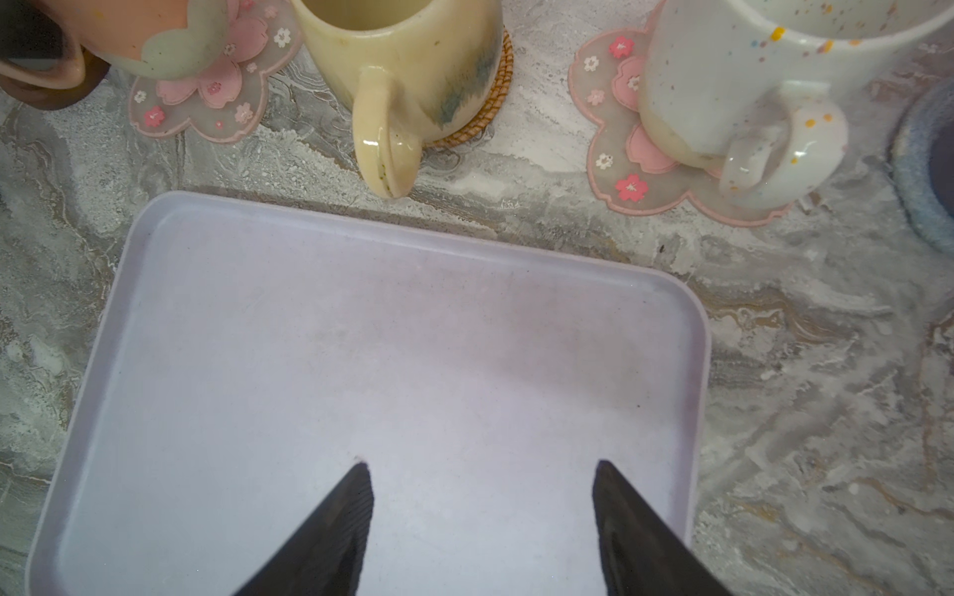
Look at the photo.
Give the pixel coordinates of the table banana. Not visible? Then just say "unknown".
unknown
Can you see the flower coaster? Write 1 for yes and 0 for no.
1
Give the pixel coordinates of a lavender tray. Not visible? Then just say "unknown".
column 361, row 335
